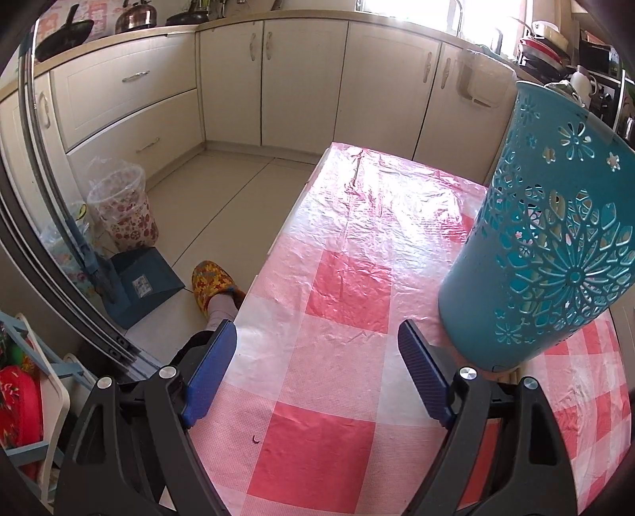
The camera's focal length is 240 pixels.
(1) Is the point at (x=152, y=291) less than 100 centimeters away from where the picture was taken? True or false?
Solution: true
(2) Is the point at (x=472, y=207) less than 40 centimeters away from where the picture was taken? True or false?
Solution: true
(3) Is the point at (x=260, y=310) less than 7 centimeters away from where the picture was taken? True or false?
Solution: false
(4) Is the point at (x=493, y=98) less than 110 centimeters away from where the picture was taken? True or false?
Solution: true
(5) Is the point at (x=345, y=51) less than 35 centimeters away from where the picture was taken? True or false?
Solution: false
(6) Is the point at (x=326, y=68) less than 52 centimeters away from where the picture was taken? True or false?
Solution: false
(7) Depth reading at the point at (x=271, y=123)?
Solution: 104.3 centimeters
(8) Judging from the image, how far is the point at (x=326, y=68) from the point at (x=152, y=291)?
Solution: 104.0 centimeters
